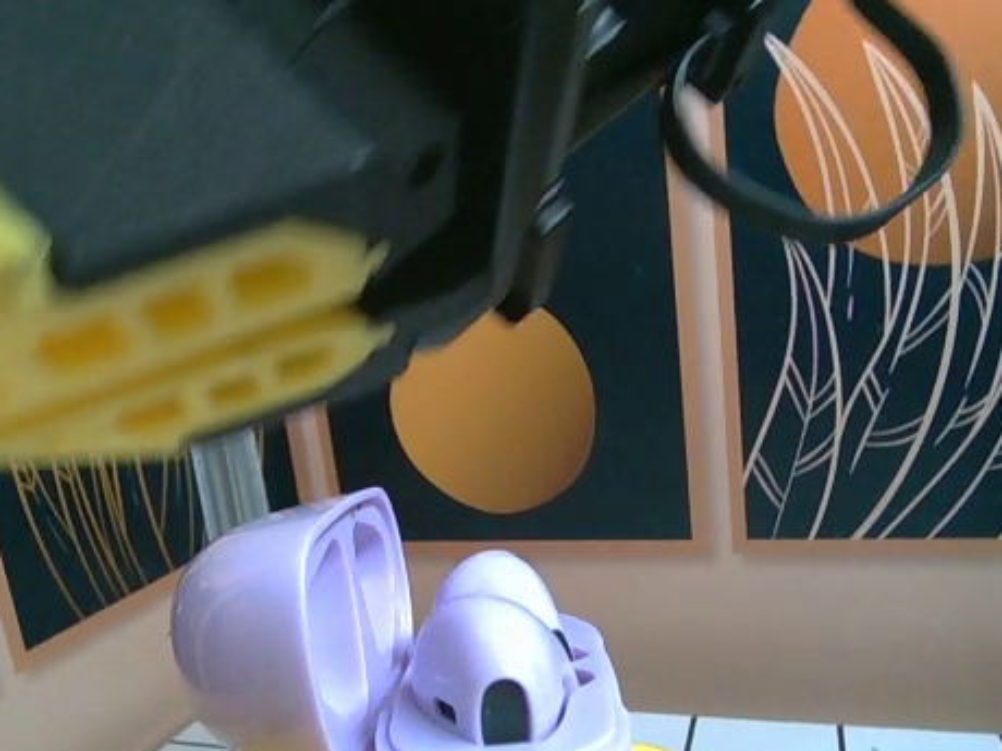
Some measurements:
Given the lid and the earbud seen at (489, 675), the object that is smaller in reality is the earbud.
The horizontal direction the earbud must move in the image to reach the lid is left.
